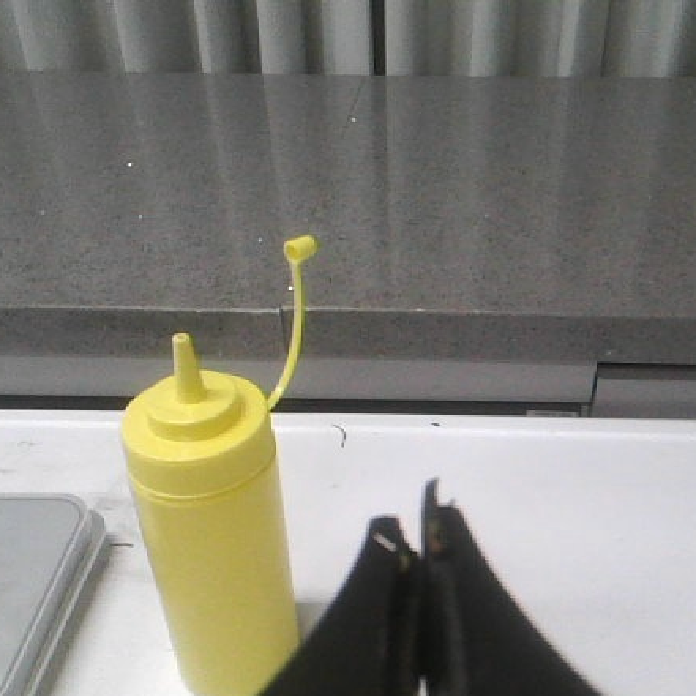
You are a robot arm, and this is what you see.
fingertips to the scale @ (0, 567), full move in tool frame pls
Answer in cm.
left by 21.8, down by 17.7, forward by 25.0
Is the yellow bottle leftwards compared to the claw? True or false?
True.
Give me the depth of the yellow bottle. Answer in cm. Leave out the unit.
30.7
